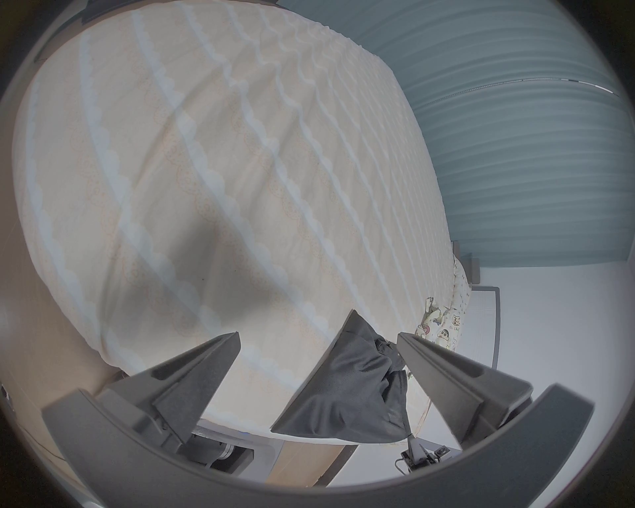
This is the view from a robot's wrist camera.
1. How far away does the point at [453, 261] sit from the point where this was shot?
~119.6 centimeters.
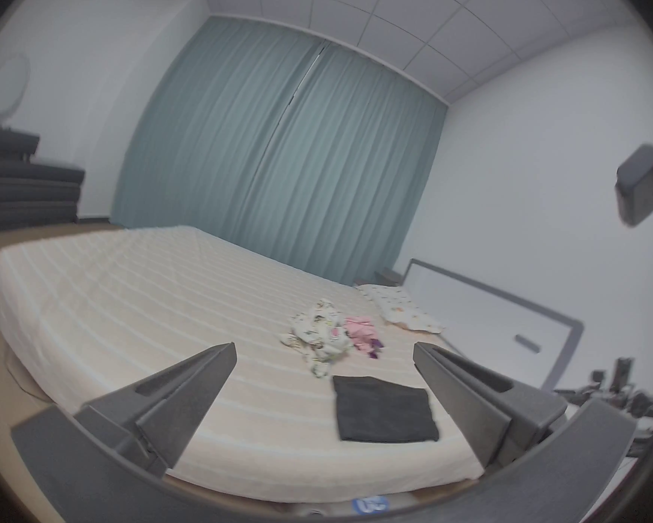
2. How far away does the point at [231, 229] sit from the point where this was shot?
~173.9 centimeters.
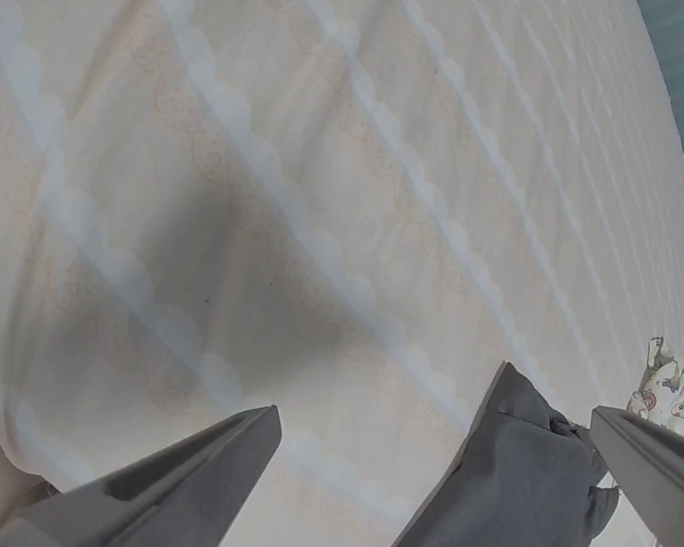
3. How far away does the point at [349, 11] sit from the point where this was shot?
~15.6 centimeters.
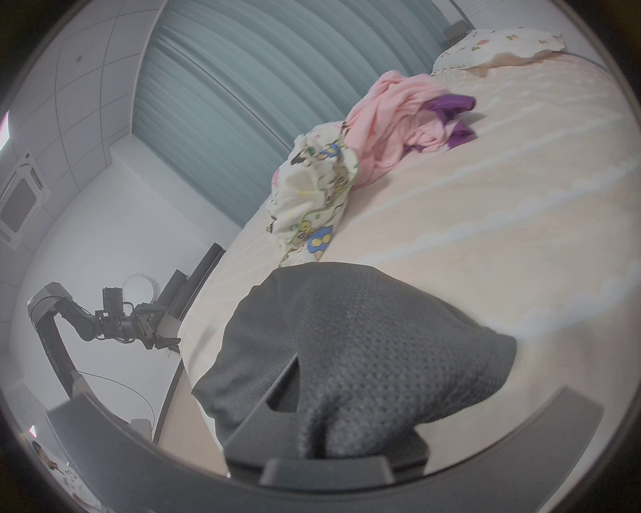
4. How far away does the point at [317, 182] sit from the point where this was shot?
~19.1 centimeters.
